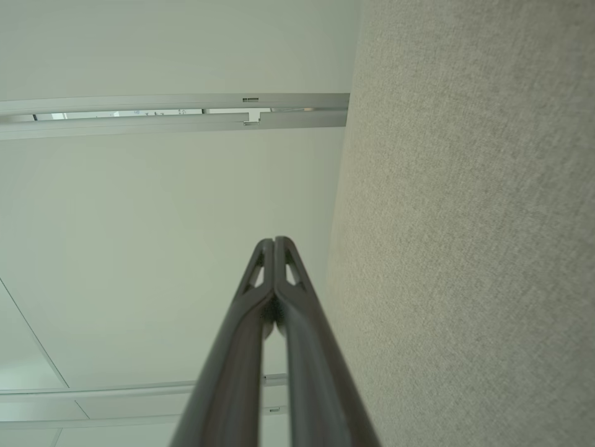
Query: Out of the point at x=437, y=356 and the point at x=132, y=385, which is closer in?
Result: The point at x=437, y=356.
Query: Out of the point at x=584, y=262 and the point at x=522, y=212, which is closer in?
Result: The point at x=584, y=262.
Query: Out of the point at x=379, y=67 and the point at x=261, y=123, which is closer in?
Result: The point at x=379, y=67.
